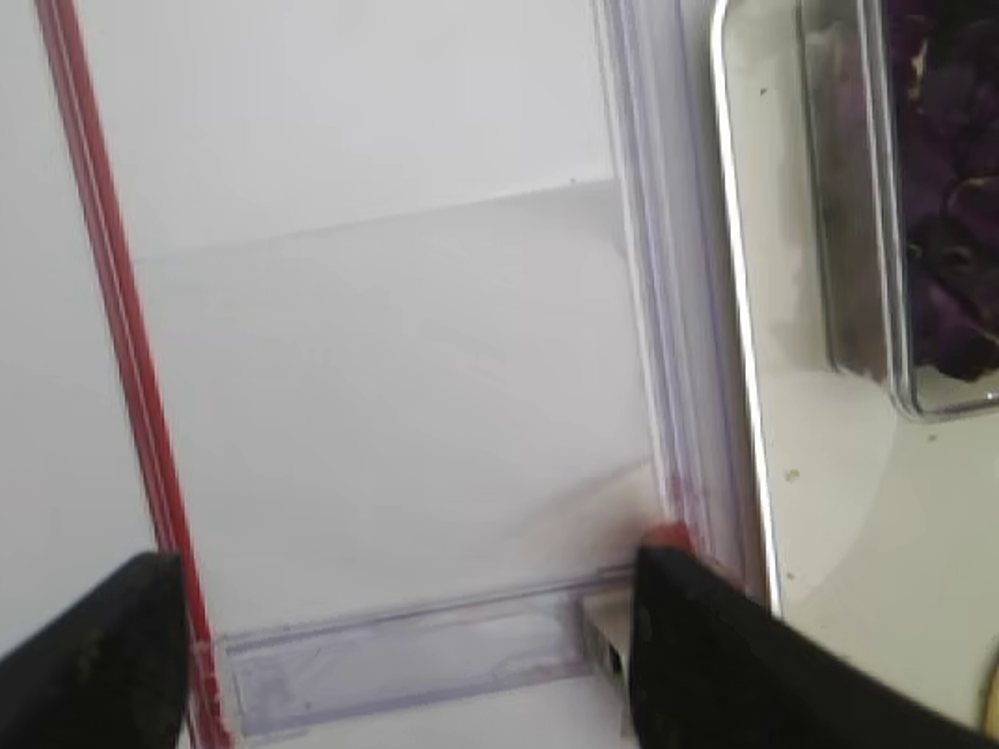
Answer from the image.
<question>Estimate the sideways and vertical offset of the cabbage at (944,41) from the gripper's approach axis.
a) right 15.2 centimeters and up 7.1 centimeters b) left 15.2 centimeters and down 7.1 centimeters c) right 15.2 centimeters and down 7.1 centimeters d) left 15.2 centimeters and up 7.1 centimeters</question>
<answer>a</answer>
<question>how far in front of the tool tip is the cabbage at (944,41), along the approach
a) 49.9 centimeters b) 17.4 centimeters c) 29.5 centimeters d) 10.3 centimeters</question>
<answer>b</answer>
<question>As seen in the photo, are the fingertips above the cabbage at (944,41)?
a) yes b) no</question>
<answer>b</answer>
